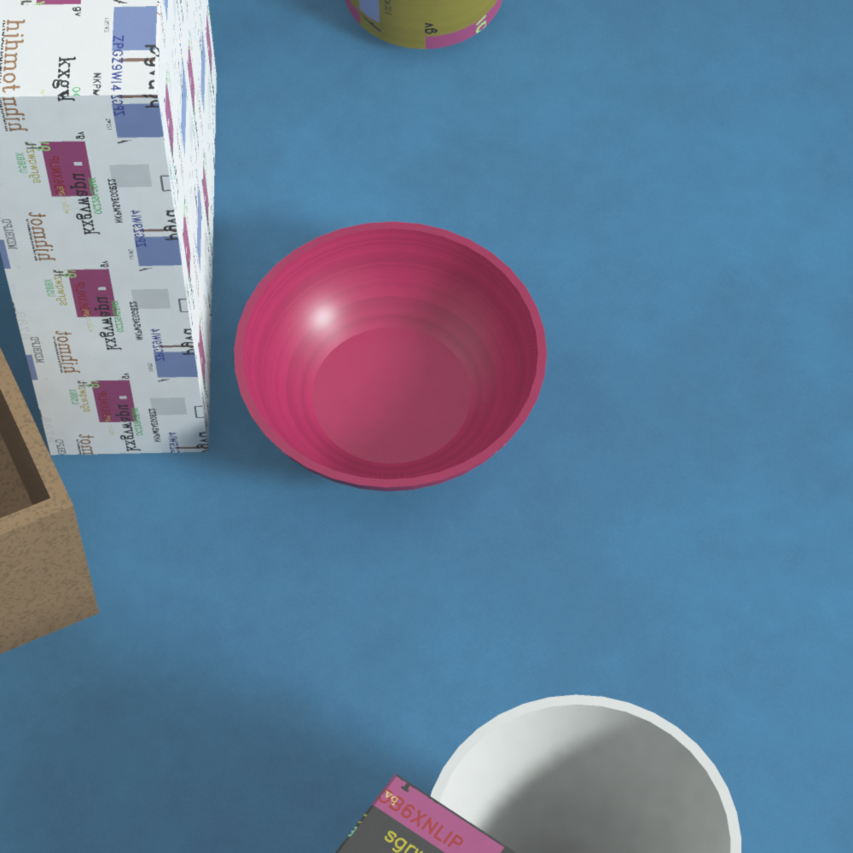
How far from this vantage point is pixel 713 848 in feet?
2.490

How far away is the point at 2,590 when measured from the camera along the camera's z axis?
83.8 centimetres

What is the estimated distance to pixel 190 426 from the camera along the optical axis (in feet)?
2.933

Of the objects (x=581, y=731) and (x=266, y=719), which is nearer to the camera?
(x=581, y=731)

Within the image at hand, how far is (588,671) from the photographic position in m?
0.868

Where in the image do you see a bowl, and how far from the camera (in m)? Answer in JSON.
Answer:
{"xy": [390, 356], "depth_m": 0.924}

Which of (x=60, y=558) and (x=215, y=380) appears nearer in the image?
(x=60, y=558)

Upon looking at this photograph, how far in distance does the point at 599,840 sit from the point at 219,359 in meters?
0.225

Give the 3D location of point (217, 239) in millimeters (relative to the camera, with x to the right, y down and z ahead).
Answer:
(-75, -68, 954)

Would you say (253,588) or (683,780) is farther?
(253,588)

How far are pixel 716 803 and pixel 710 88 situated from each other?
1.092 ft

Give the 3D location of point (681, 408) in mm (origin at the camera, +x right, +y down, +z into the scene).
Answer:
(88, -6, 919)

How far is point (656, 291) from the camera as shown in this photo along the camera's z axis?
3.094 ft

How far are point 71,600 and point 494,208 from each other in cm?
21.9

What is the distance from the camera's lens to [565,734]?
2.543 ft

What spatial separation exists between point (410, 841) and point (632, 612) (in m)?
0.284

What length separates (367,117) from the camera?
982mm

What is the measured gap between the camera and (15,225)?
789 mm
